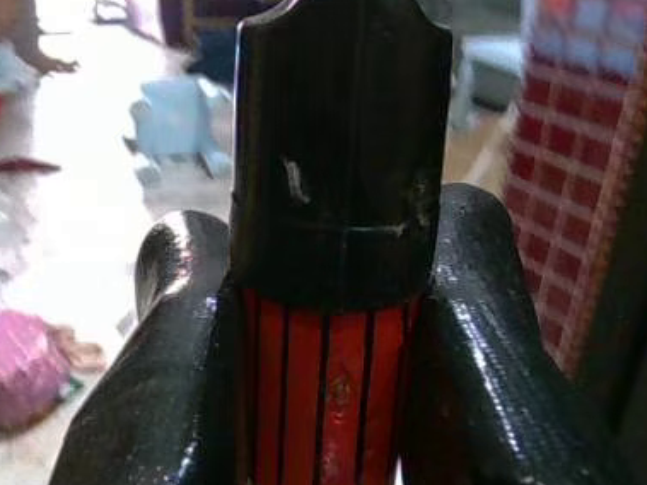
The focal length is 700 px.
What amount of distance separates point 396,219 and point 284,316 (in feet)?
0.05

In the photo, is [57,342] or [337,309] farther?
[57,342]

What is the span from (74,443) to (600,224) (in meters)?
0.86

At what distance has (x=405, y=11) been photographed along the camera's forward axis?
0.217ft

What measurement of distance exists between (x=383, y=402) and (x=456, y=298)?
15 mm

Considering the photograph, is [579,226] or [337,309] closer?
[337,309]

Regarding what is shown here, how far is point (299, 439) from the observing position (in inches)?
3.20

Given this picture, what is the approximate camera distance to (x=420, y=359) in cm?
7.7

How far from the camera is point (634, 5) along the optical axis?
2.440ft

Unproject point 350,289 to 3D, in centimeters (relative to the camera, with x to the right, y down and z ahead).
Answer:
(0.3, 0.5, 7.3)

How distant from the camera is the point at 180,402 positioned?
6.1 cm

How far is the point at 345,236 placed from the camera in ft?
0.23

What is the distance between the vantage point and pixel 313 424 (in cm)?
8.0

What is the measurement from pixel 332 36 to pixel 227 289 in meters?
0.03

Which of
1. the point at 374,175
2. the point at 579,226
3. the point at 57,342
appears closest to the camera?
the point at 374,175

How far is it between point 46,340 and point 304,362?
130.0 cm

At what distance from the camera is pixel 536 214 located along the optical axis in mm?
918

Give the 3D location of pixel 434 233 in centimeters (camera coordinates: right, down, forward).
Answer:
(1.2, -0.1, 7.6)

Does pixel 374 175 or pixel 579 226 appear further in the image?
pixel 579 226

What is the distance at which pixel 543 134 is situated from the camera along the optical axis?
88.0 cm

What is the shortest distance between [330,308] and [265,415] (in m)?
0.02

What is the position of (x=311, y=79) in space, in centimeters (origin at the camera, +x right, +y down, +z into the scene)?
(-0.1, -1.6, 6.7)

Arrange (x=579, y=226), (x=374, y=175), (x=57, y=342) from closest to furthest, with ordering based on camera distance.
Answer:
(x=374, y=175) < (x=579, y=226) < (x=57, y=342)
